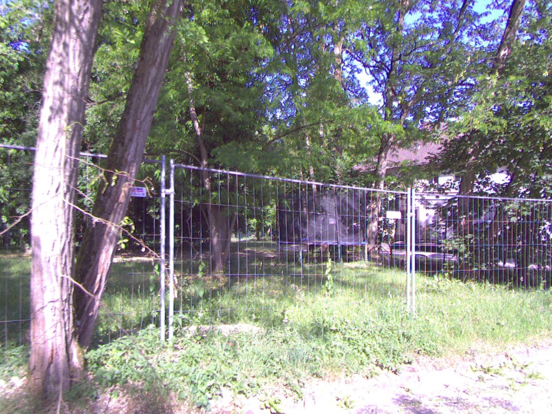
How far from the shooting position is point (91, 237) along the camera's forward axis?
128 inches

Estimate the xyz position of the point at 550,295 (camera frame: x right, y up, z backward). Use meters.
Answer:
(4.38, -1.37, -7.22)

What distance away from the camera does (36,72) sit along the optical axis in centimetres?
244

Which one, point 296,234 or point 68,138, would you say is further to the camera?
point 296,234

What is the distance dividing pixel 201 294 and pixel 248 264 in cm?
613

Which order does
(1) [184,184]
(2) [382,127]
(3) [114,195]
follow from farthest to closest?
1. (1) [184,184]
2. (2) [382,127]
3. (3) [114,195]

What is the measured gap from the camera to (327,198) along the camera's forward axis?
15.6 metres

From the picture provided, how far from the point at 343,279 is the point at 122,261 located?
27.4 feet

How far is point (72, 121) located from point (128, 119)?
862 millimetres

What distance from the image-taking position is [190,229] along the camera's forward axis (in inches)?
1068

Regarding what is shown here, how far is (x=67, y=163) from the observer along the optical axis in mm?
2659

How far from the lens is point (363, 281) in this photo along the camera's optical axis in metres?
10.1

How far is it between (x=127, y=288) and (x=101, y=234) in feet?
17.2

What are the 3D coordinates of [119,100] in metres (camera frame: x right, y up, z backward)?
(-1.33, 0.87, -3.48)

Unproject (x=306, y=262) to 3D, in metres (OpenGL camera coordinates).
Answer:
(0.99, -1.82, -14.31)

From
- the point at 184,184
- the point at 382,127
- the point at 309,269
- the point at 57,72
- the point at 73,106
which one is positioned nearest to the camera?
the point at 57,72

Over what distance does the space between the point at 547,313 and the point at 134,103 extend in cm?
640

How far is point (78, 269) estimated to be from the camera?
319 cm

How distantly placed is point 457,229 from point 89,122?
1444 centimetres

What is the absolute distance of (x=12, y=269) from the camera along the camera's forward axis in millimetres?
10018

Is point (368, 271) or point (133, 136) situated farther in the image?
point (368, 271)

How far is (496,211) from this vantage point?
10.7m

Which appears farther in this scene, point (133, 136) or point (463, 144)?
point (463, 144)
